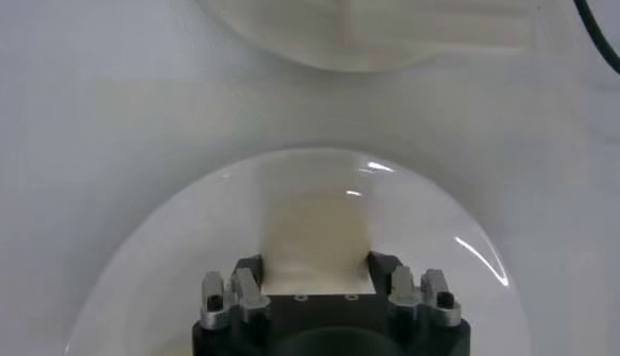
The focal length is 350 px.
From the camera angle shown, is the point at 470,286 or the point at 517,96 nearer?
the point at 470,286

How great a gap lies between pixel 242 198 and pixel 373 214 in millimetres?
93

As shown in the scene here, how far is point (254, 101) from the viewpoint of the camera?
0.833 feet

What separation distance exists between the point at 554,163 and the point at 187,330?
321 mm

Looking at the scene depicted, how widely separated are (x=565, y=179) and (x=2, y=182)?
1.395 feet

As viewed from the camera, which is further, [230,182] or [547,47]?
[547,47]

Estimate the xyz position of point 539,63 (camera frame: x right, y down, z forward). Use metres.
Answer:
(0.200, -0.100, 0.308)

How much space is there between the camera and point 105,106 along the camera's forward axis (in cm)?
23.3

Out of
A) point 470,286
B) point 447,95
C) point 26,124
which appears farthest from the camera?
point 447,95

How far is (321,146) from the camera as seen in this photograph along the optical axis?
0.262 meters

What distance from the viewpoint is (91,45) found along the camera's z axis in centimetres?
23.4

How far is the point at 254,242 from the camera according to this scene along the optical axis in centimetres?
23.6

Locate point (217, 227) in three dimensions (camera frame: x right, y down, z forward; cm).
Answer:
(-6.1, 3.2, 22.7)

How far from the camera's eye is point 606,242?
0.307 metres

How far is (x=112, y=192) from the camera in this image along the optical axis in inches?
9.02

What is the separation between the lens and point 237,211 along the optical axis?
9.02 inches

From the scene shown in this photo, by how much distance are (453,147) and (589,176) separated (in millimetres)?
133

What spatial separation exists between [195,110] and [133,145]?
48mm

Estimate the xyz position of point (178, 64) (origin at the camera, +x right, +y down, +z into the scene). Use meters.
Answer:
(-0.093, -0.080, 0.245)

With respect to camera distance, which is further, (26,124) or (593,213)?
(593,213)

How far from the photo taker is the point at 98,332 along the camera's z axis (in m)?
0.203

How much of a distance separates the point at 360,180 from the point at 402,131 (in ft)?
0.203

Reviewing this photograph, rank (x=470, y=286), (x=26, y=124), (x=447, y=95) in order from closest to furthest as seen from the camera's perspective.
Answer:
(x=26, y=124), (x=470, y=286), (x=447, y=95)
